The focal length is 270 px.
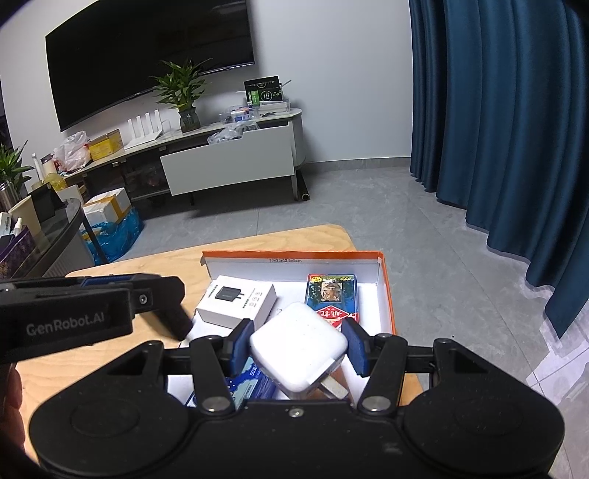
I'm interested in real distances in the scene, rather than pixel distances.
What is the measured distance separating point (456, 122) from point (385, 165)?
69.9cm

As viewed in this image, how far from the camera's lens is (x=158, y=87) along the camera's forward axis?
106.7cm

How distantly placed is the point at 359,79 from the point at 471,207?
0.944 m

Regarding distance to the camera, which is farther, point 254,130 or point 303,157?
point 303,157

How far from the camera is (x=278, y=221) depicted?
49.61 inches

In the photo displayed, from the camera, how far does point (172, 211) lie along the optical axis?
148.5cm

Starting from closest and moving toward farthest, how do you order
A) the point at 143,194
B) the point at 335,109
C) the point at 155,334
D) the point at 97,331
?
the point at 97,331 → the point at 155,334 → the point at 143,194 → the point at 335,109

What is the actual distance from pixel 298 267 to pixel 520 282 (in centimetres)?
94.5

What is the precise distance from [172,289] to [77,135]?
5.833 feet

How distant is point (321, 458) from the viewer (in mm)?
41

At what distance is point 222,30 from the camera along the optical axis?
40.99 inches

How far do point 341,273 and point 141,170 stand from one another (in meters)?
1.386

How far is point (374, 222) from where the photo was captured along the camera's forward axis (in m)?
1.177

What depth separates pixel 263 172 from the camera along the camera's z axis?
1193 millimetres

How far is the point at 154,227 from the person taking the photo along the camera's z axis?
136.9 cm

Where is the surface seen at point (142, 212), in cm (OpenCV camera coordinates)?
(-98.3, -29.6, 153.1)

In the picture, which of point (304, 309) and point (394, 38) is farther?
point (394, 38)

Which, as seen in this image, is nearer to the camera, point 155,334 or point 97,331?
point 97,331

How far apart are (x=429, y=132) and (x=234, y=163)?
100.4cm

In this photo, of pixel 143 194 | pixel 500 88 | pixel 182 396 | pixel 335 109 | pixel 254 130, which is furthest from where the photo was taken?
pixel 335 109

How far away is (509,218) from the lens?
2.649ft

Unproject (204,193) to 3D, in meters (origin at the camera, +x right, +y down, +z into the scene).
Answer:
(-0.582, -0.415, 1.623)

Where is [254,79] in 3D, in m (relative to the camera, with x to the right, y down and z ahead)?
(-0.226, -0.959, 1.227)
